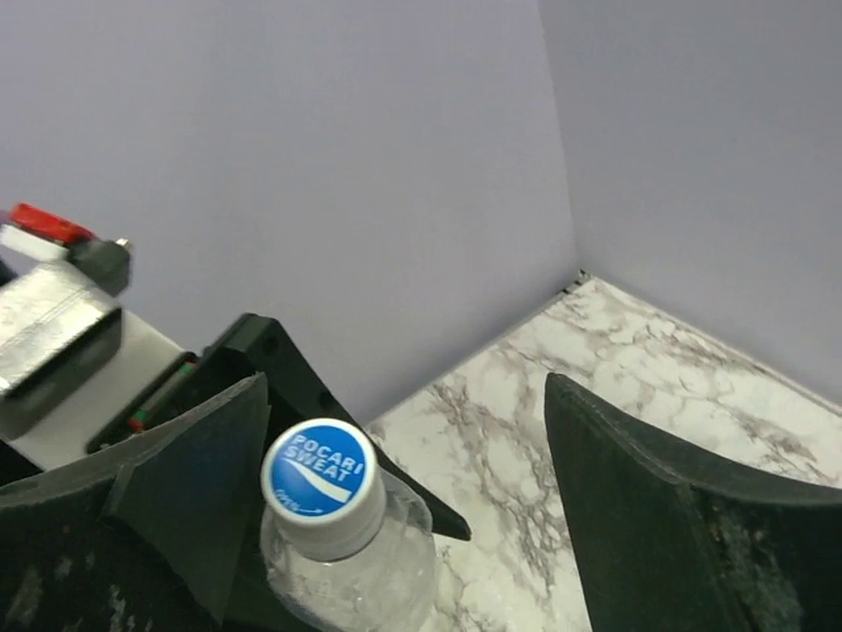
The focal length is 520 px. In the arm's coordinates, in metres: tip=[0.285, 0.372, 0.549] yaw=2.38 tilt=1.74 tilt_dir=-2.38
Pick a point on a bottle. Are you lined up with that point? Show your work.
Bottle: pixel (346, 532)
Where the gripper would land if lowered straight down: below the picture
Gap right in the picture ≈ -0.016 m
Gap up in the picture ≈ -0.038 m (as if seen from straight overhead; perspective puts the point's pixel above the landing spot)
Picture right, in the arm's axes = (cos(yaw), sin(yaw)) = (cos(2.38), sin(2.38)) = (-0.724, 0.690)
Picture up, in the arm's axes = (-sin(yaw), cos(yaw)) = (-0.690, -0.724)
Move = gap right × picture right + gap up × picture up = -0.016 × (-0.724, 0.690) + (-0.038) × (-0.690, -0.724) = (0.038, 0.016) m
Target = tip + move = (0.285, 0.372) + (0.038, 0.016) = (0.323, 0.388) m
Distance to move = √(0.038² + 0.016²) = 0.041 m
Lined up (within 0.02 m)? 0.041 ≥ 0.02, so no
